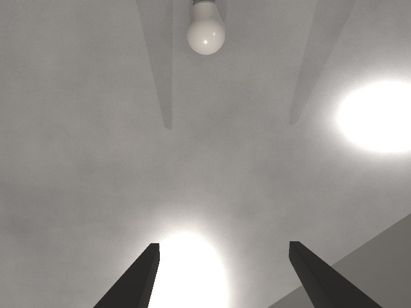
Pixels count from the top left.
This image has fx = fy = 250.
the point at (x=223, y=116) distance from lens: 15.2 cm
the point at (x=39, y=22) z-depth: 13.6 cm
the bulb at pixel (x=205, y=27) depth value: 12.1 cm
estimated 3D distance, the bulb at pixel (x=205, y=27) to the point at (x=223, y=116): 5.0 cm
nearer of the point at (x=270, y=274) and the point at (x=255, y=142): the point at (x=255, y=142)
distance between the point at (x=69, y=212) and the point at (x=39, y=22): 11.5 cm
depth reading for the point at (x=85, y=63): 14.2 cm
